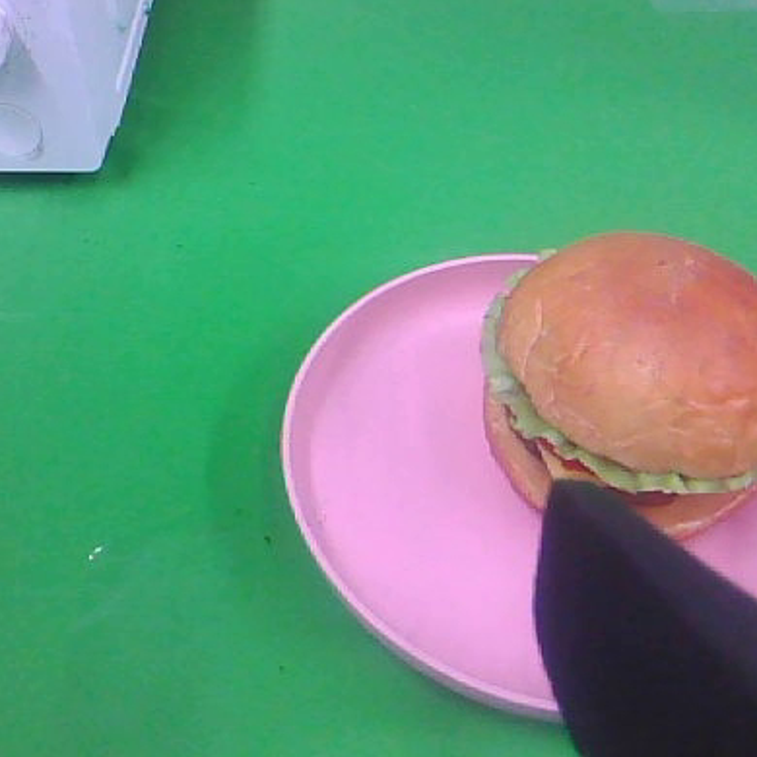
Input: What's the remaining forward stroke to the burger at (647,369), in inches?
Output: Looks like 7.4 inches.
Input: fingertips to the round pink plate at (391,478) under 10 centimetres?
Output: no
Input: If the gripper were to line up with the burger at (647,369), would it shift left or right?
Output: Right for the burger at (647,369).
